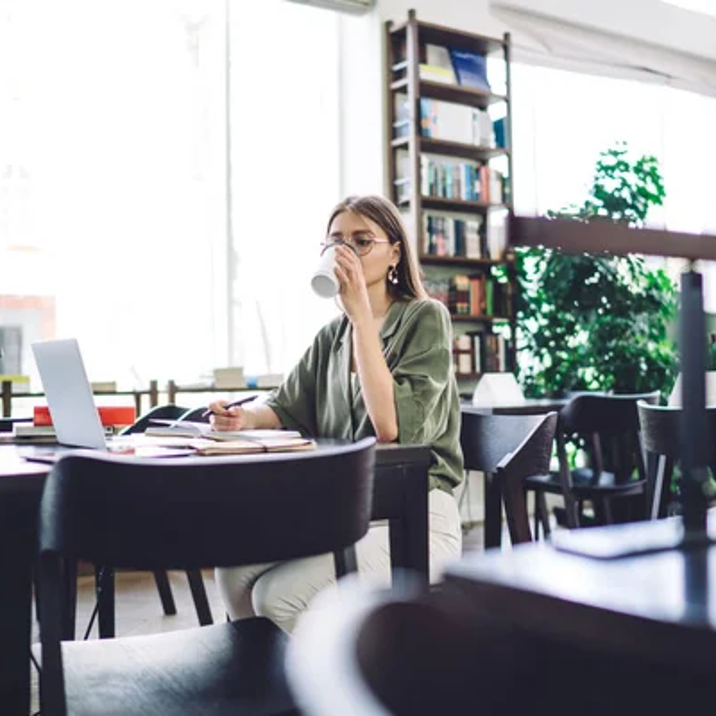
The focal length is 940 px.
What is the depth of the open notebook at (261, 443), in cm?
165.6
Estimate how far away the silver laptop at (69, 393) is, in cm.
176.5
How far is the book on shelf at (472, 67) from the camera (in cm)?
554.3
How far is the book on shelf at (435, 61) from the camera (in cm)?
541.8
